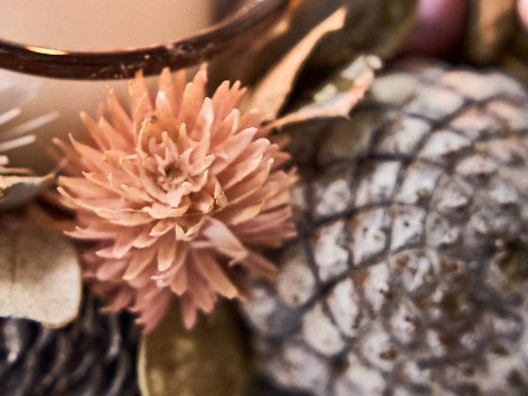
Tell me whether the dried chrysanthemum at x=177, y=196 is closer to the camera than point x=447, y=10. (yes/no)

yes

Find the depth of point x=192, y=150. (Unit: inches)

Estimated at 7.6 inches.

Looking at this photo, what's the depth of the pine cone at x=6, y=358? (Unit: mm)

About 210 millimetres.

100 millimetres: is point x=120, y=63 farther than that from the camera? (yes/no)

yes

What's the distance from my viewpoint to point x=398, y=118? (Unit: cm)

Estimated at 21.5 centimetres.

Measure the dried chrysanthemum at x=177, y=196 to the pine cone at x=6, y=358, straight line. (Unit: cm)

~4.4 centimetres

